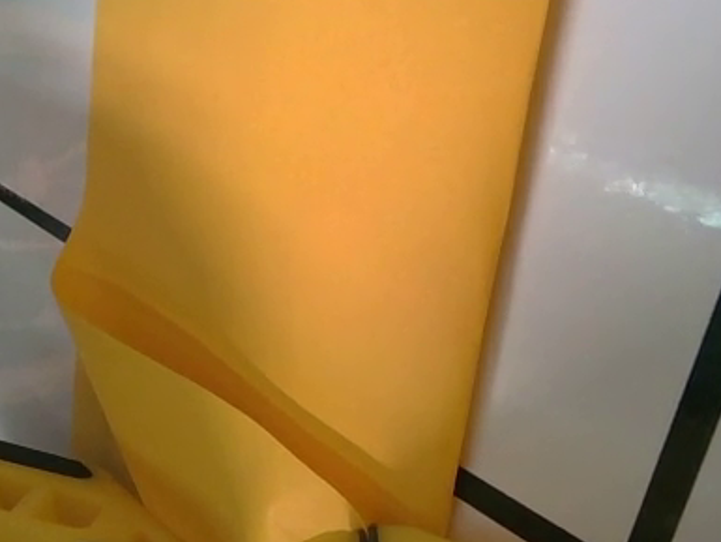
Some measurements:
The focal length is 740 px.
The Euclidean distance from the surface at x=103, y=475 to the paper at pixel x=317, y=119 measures 8.4cm.
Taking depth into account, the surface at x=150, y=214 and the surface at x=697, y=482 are 9.5cm apart.
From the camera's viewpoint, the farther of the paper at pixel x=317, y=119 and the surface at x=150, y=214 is the surface at x=150, y=214.
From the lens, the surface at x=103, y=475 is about 14.1cm away.
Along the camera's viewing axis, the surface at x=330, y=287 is 10.3cm out.
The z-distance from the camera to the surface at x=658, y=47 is 7.1cm.
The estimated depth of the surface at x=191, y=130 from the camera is 11.9cm.
